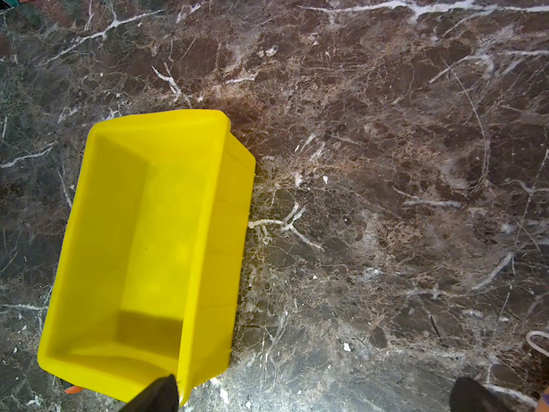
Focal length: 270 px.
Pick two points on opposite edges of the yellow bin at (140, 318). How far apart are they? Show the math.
Physical size ≈ 17.6 cm
Edges: (65, 231), (239, 271)
Size in pixels = √((239 - 65)² + (271 - 231)²) = 179 px
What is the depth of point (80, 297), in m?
0.279
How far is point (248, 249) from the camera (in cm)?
29.5
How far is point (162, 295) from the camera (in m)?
0.312
